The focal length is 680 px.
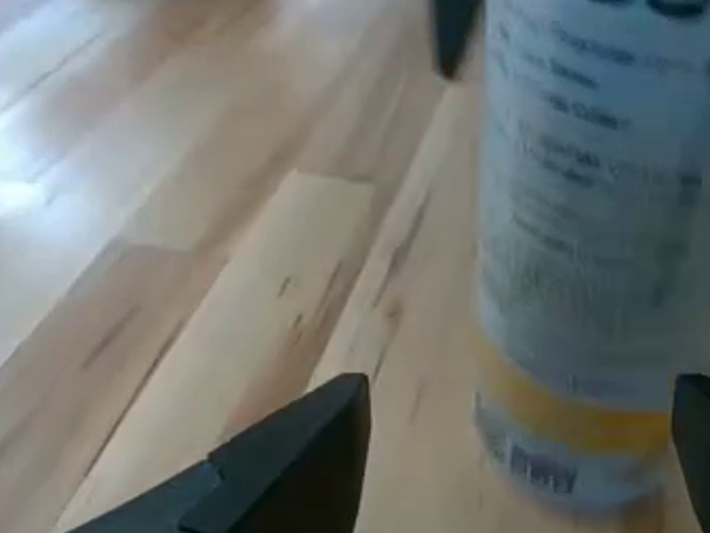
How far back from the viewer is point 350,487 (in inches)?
3.73

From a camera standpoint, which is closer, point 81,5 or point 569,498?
point 569,498

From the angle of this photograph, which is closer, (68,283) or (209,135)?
(68,283)

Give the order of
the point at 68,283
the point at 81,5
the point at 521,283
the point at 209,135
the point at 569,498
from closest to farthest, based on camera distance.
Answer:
1. the point at 521,283
2. the point at 569,498
3. the point at 68,283
4. the point at 209,135
5. the point at 81,5

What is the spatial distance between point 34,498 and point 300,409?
11.8 centimetres

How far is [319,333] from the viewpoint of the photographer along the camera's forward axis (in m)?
0.207

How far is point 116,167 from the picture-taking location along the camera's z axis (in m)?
0.276

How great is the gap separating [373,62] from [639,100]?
25.0 centimetres

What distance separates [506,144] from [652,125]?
2.4cm

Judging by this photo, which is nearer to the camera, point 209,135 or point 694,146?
point 694,146

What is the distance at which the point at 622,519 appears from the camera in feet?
0.507

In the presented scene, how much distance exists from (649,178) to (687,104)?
0.012 m

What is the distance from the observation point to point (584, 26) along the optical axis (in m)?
0.079

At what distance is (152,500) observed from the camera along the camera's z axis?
6.9 cm

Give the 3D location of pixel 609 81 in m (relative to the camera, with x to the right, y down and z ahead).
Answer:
(0.031, -0.023, 0.081)

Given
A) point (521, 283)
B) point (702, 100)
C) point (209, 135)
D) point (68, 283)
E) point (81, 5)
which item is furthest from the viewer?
point (81, 5)

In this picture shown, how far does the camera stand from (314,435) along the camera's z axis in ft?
0.269

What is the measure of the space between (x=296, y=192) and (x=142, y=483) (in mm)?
116

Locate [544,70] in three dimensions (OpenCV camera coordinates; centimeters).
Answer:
(2.5, -2.6, 8.7)

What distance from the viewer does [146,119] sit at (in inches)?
11.76

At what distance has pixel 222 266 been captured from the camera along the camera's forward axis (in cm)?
23.1

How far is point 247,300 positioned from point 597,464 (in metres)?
0.121

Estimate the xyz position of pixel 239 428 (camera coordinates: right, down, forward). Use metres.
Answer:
(-0.030, 0.043, 0.187)
